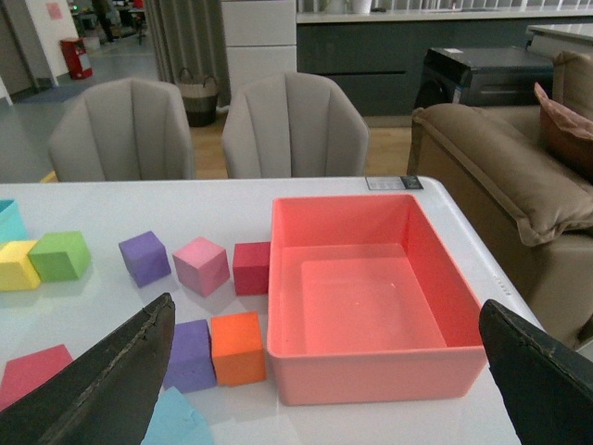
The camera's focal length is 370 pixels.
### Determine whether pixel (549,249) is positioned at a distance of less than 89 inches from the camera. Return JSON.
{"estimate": true}

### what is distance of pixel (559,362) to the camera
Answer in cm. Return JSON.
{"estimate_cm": 7.4}

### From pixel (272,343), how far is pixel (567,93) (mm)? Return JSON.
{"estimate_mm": 1688}

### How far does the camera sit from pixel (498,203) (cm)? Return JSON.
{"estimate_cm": 106.3}

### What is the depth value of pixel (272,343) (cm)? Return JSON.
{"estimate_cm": 38.8}

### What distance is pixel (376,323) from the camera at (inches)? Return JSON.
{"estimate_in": 20.4}

